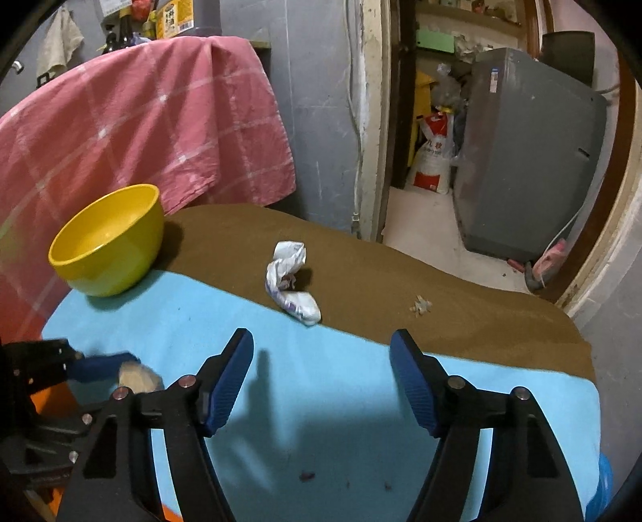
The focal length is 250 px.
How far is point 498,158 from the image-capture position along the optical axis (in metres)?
0.622

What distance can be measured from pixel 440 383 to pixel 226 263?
0.556 feet

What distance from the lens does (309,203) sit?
2.109 feet

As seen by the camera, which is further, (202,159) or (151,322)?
(202,159)

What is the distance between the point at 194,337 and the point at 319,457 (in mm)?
107

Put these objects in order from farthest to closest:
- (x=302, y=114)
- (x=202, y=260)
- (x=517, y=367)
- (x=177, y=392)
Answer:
(x=302, y=114) → (x=202, y=260) → (x=517, y=367) → (x=177, y=392)

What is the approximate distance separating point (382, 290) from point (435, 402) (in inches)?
3.71

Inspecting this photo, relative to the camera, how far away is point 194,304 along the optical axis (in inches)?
6.40

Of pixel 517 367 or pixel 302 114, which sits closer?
pixel 517 367

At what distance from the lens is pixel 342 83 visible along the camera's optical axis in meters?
0.401

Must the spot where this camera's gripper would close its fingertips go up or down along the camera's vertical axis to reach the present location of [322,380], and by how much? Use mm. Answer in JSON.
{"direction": "down", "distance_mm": 24}

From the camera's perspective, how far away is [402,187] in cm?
132.2

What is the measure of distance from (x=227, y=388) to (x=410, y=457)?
94 mm

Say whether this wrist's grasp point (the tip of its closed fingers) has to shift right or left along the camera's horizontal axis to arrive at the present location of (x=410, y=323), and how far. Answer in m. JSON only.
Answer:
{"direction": "right", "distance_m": 0.053}

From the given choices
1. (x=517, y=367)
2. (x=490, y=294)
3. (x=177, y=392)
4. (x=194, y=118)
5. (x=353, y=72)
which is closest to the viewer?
(x=177, y=392)

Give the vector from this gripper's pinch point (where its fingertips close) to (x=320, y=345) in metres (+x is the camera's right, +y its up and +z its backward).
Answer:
(0.000, -0.008, -0.005)

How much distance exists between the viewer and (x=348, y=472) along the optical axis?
9.1 cm

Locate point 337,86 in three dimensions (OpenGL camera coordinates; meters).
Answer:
(0.039, 0.373, -0.407)

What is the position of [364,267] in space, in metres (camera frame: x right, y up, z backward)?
(0.032, 0.000, -0.169)

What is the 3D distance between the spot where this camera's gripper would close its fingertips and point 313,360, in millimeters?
15

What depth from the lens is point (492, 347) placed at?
0.369 feet

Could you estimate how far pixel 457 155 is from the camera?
1.108 metres

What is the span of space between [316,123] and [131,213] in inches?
16.67

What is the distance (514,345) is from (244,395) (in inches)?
6.38

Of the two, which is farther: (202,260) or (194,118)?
(194,118)

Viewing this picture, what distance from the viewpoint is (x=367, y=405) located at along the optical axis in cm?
11.1

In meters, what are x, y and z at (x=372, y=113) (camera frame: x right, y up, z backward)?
(0.112, 0.317, -0.429)
